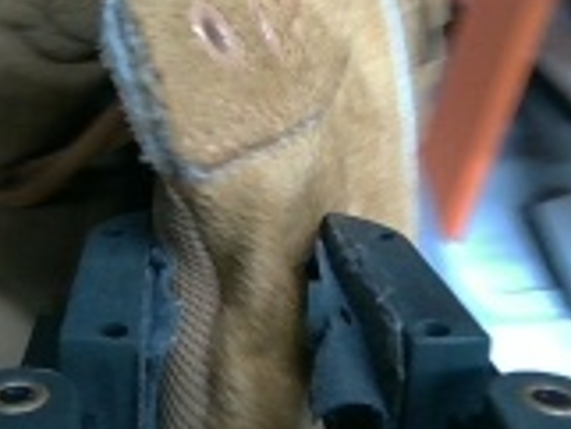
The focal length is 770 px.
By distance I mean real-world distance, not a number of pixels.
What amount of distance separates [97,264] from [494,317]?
0.233m

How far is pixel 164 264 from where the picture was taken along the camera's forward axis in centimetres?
9.6

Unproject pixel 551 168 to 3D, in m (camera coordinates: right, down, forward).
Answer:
(0.110, -0.019, 0.342)

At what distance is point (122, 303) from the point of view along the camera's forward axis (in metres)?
0.083

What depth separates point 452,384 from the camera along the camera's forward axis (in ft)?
0.259

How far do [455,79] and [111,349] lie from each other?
0.235 m

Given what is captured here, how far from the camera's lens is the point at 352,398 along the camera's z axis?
0.083 meters

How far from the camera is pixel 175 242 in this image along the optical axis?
0.097 meters

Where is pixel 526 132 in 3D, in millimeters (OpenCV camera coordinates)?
(101, -34, 347)

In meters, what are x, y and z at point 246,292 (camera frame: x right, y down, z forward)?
(-0.005, 0.010, 0.096)

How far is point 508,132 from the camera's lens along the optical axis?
34.3 cm

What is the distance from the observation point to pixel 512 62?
0.266 meters

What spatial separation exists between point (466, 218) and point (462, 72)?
2.05 inches

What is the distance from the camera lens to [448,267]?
29.5cm

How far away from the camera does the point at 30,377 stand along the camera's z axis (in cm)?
7.1
